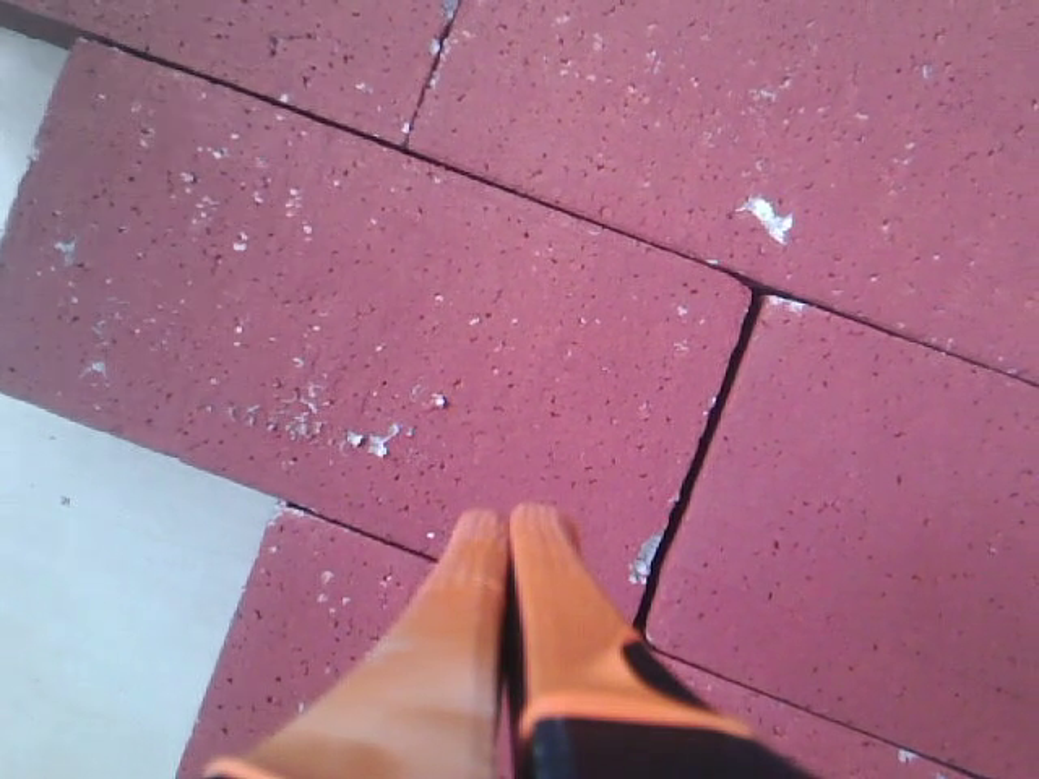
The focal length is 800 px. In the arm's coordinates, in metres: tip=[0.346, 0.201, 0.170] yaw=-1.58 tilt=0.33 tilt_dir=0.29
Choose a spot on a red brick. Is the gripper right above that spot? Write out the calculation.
Red brick: pixel (392, 283)
Where the gripper would land: (551, 436)
Gap right in the image: about -0.053 m
Gap up in the image: about 0.049 m
Image right, in the arm's axes = (cos(yaw), sin(yaw)) = (cos(-1.58), sin(-1.58)) = (-0.009, -1.000)
Image up, in the arm's axes = (-sin(yaw), cos(yaw)) = (1.000, -0.009)
Move = gap right * image right + gap up * image up = -0.053 * (-0.009, -1.000) + 0.049 * (1.000, -0.009) = (0.049, 0.053) m
Target = tip + move = (0.346, 0.201) + (0.049, 0.053) = (0.395, 0.254) m
Distance to move = sqrt(0.049^2 + 0.053^2) = 0.072 m
Lined up (within 0.02 m)? 0.072 >= 0.02, so no
